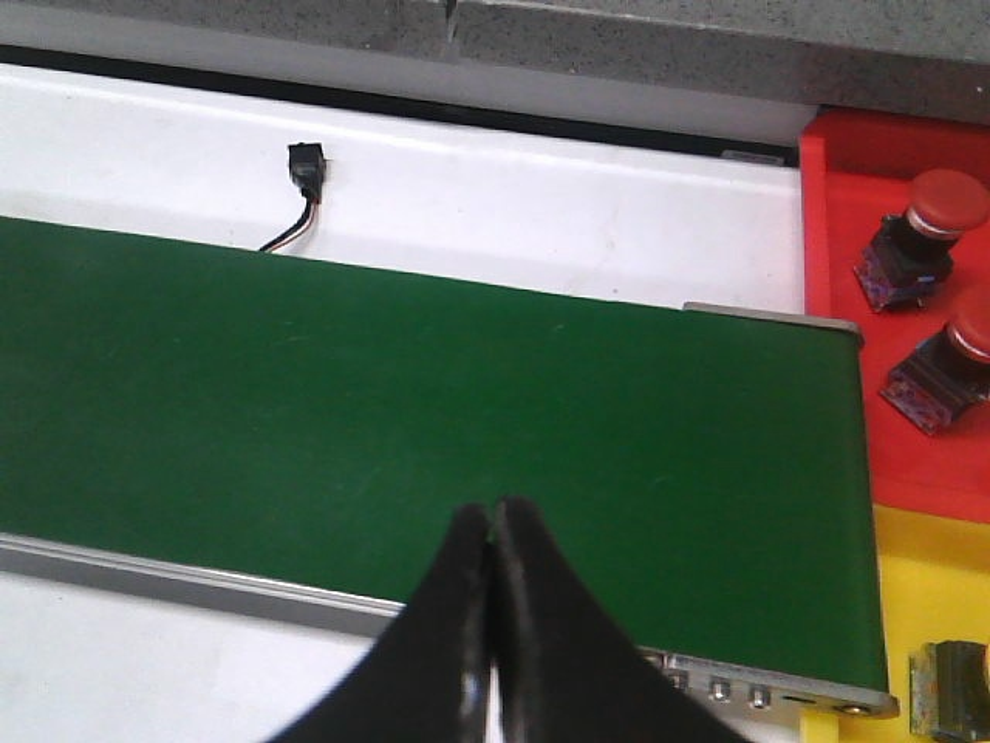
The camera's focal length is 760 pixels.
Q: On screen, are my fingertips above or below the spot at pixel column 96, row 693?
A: above
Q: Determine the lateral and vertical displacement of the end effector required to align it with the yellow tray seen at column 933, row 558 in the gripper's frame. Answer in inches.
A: 7.6 inches to the right, then 5.3 inches down
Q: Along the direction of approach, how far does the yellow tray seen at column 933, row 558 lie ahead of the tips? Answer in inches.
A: 7.6 inches
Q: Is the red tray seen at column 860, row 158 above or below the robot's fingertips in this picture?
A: above
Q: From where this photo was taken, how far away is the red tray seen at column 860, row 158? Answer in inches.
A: 18.1 inches
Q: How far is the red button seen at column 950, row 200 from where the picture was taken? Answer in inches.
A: 14.1 inches
